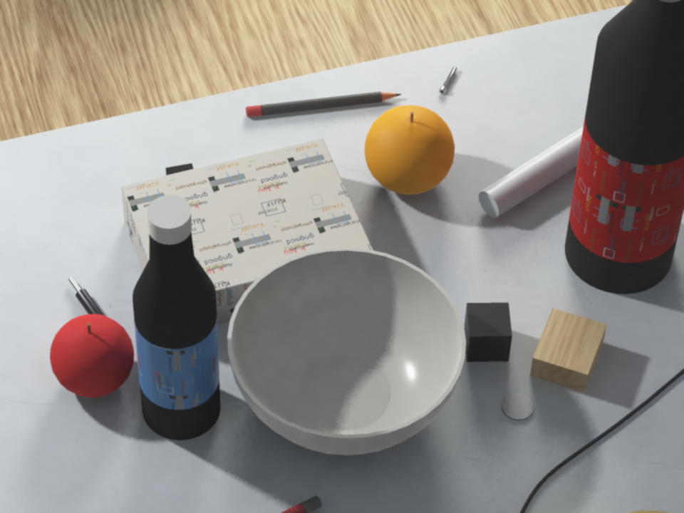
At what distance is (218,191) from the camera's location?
1745mm

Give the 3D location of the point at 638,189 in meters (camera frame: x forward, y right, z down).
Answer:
(1.645, 0.224, -0.050)

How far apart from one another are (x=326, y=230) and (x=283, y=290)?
0.072m

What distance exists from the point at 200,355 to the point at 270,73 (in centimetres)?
122.1

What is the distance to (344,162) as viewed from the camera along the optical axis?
5.992 feet

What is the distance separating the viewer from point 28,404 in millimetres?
1663

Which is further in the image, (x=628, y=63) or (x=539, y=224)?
(x=539, y=224)

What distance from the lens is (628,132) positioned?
63.04 inches

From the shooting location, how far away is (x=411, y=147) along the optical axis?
69.07 inches

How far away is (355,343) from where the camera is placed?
5.571ft

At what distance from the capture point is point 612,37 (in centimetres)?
157.5

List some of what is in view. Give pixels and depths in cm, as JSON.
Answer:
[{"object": "bottle", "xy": [176, 328], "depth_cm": 153.8}, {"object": "plug", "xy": [85, 298], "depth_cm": 171.7}]

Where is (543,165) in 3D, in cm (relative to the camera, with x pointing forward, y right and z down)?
(179.6, 16.7, -7.5)

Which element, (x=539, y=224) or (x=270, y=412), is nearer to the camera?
(x=270, y=412)

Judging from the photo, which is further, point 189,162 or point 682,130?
point 189,162

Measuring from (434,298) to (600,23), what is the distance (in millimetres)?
398

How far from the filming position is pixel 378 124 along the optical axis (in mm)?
1774

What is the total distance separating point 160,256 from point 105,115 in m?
1.227
